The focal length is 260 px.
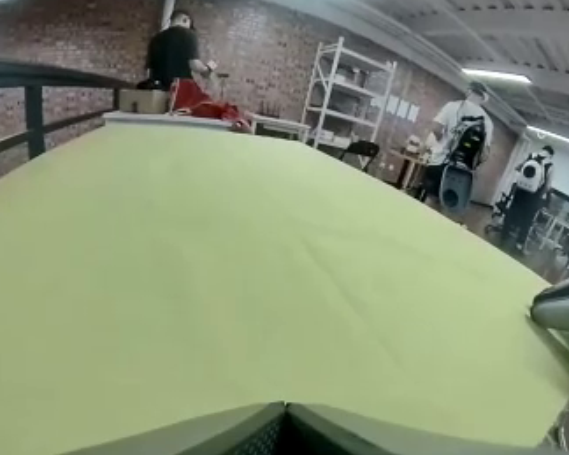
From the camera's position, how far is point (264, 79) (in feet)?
12.460

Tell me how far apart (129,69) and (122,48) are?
315 millimetres

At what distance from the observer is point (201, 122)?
1.537m

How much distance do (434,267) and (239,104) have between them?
4079 millimetres

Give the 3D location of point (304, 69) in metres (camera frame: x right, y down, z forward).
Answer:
(0.299, -2.479, 3.922)

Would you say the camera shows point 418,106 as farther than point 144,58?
Yes

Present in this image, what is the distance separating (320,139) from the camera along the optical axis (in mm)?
3945

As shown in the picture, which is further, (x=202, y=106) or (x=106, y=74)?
(x=106, y=74)

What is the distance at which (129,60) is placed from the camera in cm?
309.4

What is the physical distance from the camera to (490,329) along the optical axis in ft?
0.636

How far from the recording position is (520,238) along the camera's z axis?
339.0 cm

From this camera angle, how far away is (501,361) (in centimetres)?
15.8

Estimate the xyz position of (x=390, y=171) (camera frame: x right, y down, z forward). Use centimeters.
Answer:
(209.3, -115.5, 508.0)

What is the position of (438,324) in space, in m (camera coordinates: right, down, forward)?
(0.128, 0.077, 0.191)

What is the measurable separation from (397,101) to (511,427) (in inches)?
214.18

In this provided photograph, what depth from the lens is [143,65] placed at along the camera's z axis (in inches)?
125.47

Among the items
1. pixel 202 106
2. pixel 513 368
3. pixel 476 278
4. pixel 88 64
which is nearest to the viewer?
pixel 513 368

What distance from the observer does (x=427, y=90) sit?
4.585m

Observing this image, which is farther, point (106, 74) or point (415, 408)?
point (106, 74)

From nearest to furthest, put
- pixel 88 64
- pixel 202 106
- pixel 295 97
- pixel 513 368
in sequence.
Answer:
1. pixel 513 368
2. pixel 202 106
3. pixel 88 64
4. pixel 295 97

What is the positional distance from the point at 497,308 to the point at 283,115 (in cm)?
428.3

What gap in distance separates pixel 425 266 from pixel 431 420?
8.01 inches

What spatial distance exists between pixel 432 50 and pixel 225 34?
10.350 ft
